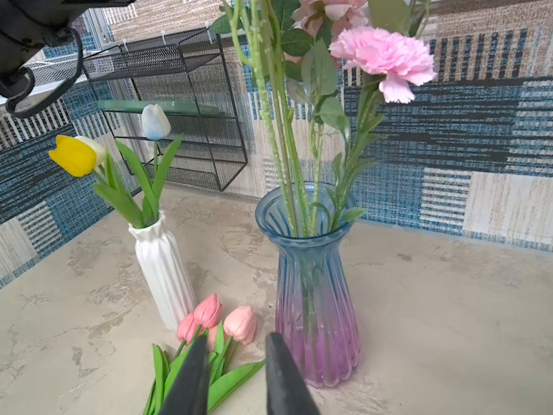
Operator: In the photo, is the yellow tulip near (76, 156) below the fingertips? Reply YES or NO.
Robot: NO
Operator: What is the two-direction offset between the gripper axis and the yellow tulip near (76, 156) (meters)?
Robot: 0.176 meters left / 0.035 meters down
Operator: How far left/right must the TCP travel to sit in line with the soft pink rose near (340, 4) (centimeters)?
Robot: 9.9 centimeters right
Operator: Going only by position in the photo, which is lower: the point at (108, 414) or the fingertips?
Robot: the point at (108, 414)
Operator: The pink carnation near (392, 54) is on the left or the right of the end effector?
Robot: right
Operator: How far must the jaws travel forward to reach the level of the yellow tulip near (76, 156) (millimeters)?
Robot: 238 millimeters
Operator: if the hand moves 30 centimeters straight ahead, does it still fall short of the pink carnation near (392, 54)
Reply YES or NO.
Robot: NO
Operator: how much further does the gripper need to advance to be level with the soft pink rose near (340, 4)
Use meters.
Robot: 0.284 meters
